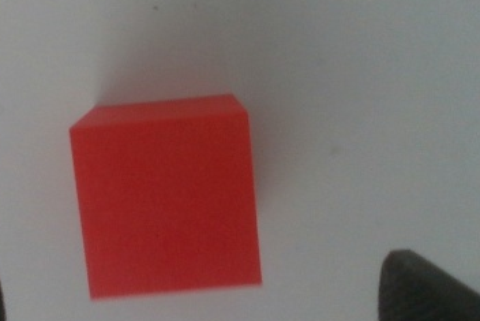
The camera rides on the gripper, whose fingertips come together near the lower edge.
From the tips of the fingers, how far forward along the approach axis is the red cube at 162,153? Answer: Still 5.1 centimeters.
